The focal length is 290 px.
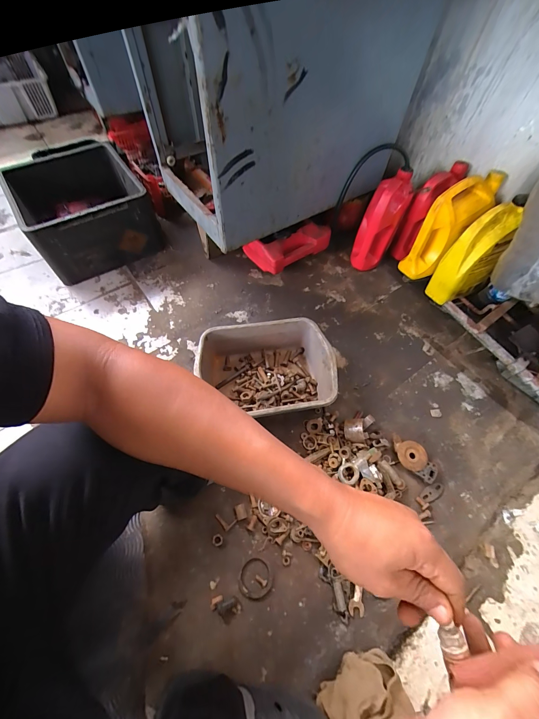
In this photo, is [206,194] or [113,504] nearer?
[113,504]

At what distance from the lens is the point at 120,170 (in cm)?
87.9

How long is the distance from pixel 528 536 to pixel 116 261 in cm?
134.6

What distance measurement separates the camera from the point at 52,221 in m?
0.749

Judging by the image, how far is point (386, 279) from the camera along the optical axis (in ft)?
3.270

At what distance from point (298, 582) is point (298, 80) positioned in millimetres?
955

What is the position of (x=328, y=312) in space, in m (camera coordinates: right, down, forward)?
(0.194, -0.155, 0.949)

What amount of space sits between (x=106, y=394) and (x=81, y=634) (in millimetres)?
428

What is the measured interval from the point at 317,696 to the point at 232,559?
0.252 m

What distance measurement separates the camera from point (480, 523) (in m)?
0.653

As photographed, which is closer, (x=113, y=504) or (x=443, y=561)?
(x=443, y=561)

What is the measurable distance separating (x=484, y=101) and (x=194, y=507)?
117.3 cm

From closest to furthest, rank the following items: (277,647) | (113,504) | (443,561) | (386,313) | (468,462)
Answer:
(443,561) → (113,504) → (277,647) → (468,462) → (386,313)

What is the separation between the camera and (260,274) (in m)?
1.011

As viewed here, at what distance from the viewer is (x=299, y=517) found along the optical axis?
23.3 cm

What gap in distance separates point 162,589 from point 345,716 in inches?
14.61

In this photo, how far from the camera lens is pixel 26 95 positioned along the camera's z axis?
116.2cm

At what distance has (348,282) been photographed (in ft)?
3.285

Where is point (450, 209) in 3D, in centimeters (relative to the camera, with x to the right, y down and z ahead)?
(48.1, -40.0, 77.0)

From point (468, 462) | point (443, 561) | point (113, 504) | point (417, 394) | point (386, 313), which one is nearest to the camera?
point (443, 561)

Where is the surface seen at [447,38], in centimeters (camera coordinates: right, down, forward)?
(39.8, -71.8, 64.7)

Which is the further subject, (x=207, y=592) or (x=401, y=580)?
(x=207, y=592)

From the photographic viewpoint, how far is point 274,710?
0.457 m
